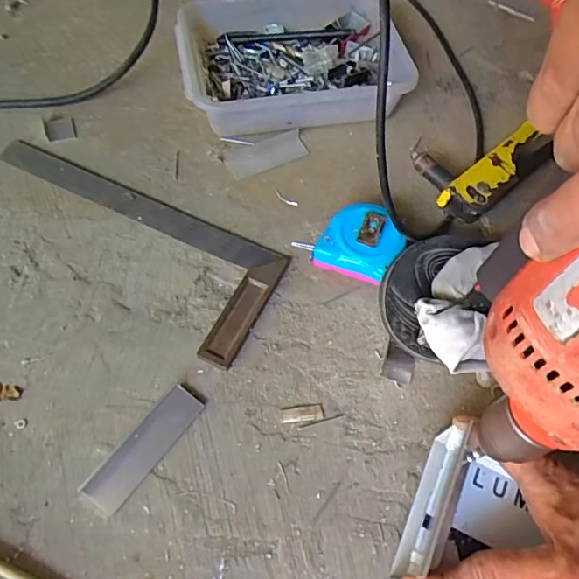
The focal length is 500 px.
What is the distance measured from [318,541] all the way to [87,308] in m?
0.252

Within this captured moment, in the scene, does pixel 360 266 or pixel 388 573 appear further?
pixel 360 266

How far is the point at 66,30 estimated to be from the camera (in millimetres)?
575

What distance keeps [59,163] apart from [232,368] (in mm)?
265

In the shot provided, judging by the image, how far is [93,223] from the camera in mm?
451

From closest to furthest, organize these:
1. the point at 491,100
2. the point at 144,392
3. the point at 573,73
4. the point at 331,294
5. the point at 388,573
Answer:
1. the point at 573,73
2. the point at 388,573
3. the point at 144,392
4. the point at 331,294
5. the point at 491,100

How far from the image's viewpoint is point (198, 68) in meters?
0.513

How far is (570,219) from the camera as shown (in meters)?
0.156

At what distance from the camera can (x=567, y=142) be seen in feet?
0.536

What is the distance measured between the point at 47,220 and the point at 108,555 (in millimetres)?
282

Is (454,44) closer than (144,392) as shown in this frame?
No

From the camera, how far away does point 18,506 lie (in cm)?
34.2

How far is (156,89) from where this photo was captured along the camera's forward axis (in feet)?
1.783

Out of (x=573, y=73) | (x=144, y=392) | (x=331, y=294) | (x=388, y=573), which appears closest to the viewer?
(x=573, y=73)

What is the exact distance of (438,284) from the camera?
40.0 centimetres

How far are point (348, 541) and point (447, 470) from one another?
0.274ft

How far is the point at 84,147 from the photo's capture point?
493 mm

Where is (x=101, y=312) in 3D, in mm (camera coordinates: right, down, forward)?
(-153, 19, 410)

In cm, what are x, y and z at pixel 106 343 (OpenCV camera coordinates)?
(-14.5, 4.2, 39.8)

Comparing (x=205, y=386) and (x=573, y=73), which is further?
(x=205, y=386)

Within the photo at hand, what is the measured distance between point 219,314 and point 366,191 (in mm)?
188

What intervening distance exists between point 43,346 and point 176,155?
0.222 metres

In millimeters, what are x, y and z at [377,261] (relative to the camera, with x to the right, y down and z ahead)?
(72, -23, 413)
